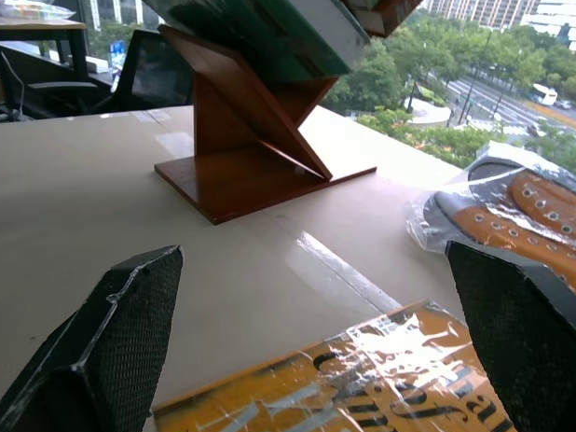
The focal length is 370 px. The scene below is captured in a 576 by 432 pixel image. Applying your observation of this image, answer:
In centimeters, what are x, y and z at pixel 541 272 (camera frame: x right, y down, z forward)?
(5.0, 1.1, 7.3)

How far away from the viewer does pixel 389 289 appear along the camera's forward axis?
0.348m

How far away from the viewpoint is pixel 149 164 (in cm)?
51.8

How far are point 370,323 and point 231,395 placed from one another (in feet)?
0.399

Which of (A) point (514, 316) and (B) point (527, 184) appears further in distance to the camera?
(B) point (527, 184)

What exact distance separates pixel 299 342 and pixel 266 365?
0.144 ft

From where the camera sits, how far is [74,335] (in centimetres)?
6.1

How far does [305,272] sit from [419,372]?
14.3cm

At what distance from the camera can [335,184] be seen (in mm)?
529

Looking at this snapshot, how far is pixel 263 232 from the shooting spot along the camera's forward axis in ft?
1.339

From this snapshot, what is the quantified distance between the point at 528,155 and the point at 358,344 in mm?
356

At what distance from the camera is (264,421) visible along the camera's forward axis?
0.680 ft

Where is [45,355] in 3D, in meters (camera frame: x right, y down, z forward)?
(-0.039, 0.023, 0.058)

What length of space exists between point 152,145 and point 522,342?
587 mm

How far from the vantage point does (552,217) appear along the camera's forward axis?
379 millimetres

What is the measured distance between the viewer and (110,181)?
0.467 metres

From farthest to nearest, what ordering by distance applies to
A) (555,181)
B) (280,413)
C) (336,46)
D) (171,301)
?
(555,181) → (336,46) → (280,413) → (171,301)

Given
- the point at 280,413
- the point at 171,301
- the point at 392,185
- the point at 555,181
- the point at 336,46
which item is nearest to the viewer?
the point at 171,301

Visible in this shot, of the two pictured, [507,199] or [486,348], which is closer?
[486,348]

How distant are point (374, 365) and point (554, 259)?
229mm

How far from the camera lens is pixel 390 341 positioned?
0.879ft

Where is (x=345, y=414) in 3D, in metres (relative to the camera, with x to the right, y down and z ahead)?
(0.033, 0.115, 0.212)

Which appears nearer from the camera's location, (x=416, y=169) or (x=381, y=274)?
(x=381, y=274)
